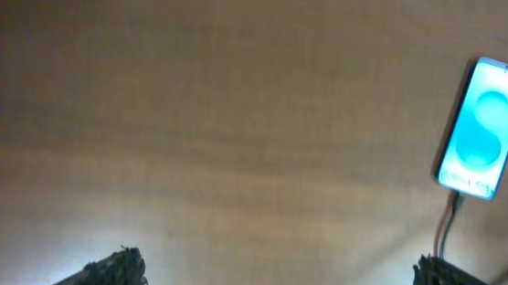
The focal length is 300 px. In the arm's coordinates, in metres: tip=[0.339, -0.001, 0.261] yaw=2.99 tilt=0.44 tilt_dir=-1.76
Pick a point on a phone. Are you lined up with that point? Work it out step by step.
Phone: pixel (495, 97)
Spot straight below the gripper: (281, 189)
Gap right in the image ≈ 0.261 m
Gap up in the image ≈ 0.115 m
Image right, in the arm's axes = (cos(yaw), sin(yaw)) = (cos(2.99), sin(2.99)) = (-0.989, 0.151)
Image up, in the arm's axes = (-sin(yaw), cos(yaw)) = (-0.151, -0.989)
Move = gap right × image right + gap up × image up = 0.261 × (-0.989, 0.151) + 0.115 × (-0.151, -0.989) = (-0.275, -0.074) m
Target = tip + move = (0.339, -0.001) + (-0.275, -0.074) = (0.064, -0.075) m
Length of the move = √((-0.275)² + (-0.074)²) = 0.285 m
Lined up (within 0.02 m)? 0.285 ≥ 0.02, so no
